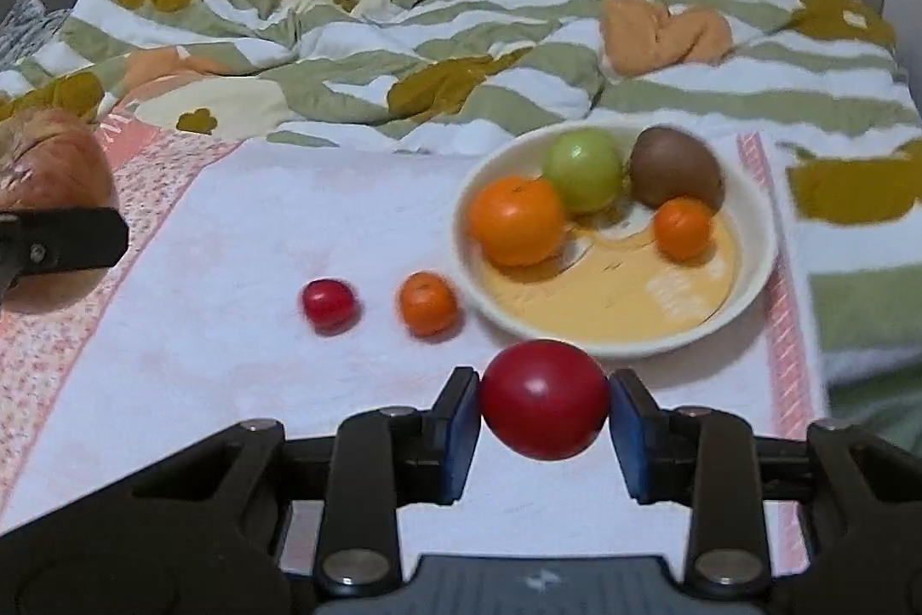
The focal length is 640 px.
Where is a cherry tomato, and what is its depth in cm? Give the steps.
Position in the image: (544, 394)
Opposite edges: (486, 369), (601, 427)
Apparent span = sqrt((601 - 486)**2 + (427 - 369)**2) = 129 px
Physical span ~ 2.9 cm
Distance from the camera = focal length * physical span / apparent span = 640 * 2.9 / 129 = 14.4 cm
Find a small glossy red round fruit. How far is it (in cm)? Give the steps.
Position in the image: (327, 298)
Opposite edges: (315, 280), (344, 328)
Apparent span = sqrt((344 - 315)**2 + (328 - 280)**2) = 56 px
Physical span ~ 3.3 cm
Distance from the camera = focal length * physical span / apparent span = 640 * 3.3 / 56 = 37.7 cm
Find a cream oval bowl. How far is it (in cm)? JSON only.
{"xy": [747, 210], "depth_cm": 39.6}
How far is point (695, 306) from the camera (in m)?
0.364
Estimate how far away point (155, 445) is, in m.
0.310
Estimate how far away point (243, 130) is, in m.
0.851
